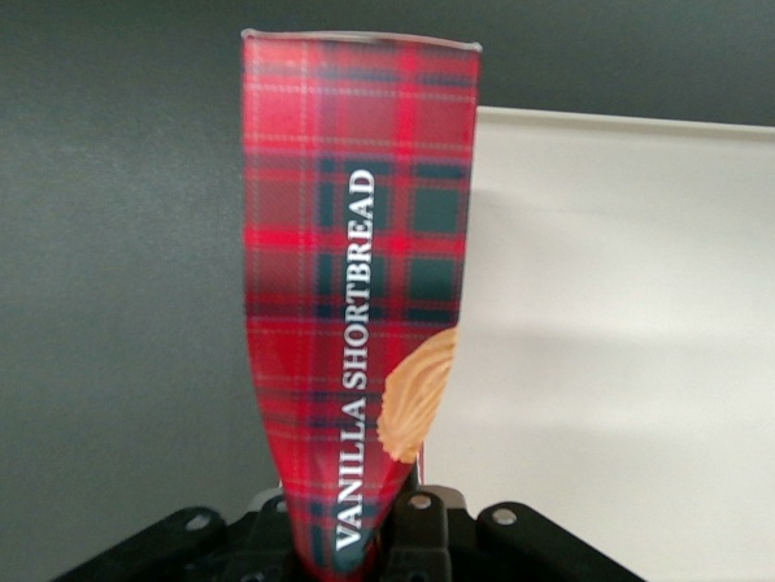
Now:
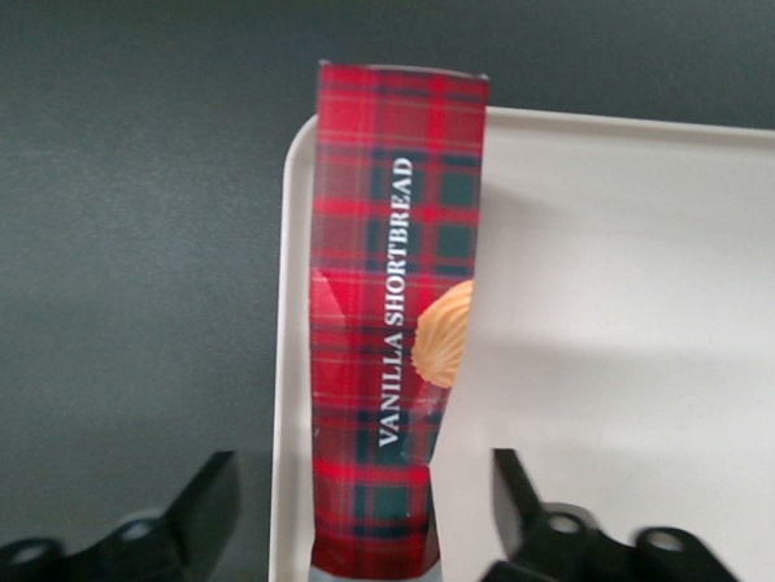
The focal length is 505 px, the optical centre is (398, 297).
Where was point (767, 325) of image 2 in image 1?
[694, 285]
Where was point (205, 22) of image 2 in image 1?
[211, 34]
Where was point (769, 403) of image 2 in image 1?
[696, 351]
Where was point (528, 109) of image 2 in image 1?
[489, 104]
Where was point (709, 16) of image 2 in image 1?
[643, 21]
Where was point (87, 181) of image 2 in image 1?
[114, 172]
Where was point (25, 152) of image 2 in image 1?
[61, 149]
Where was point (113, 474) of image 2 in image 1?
[145, 420]
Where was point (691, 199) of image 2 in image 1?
[629, 179]
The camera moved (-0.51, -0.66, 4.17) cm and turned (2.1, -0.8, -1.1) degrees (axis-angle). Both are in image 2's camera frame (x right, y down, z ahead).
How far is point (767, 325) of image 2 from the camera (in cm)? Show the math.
Match in image 1: (694, 285)
Lens distortion: small
Without the rotation = (694, 285) rotated by (-2.1, 0.8, 1.1) degrees = (704, 309)
Shift in x = 704 - 767 = -63 px
Pixels from centre = 704 - 398 = 306 px
Depth = (focal length · move right - pixels from centre · move ahead) / shift = (505 · (-0.51) - 306 · 4.17) / (-63) = (-257.55 - 1276.02) / (-63) = -1533.57 / (-63) = 24.3 cm
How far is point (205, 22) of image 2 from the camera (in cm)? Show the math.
Match in image 1: (211, 34)
Lens distortion: small
Without the rotation = (211, 34) rotated by (-2.1, 0.8, 1.1) degrees = (227, 55)
Shift in y = 55 - 22 = 33 px
Pixels from centre = 55 - 297 = -242 px
Depth = (focal length · move down - pixels from centre · move ahead) / shift = (505 · (-0.66) - (-242) · 4.17) / 33 = (-333.3 - (-1009.14)) / 33 = 675.84 / 33 = 20.5 cm
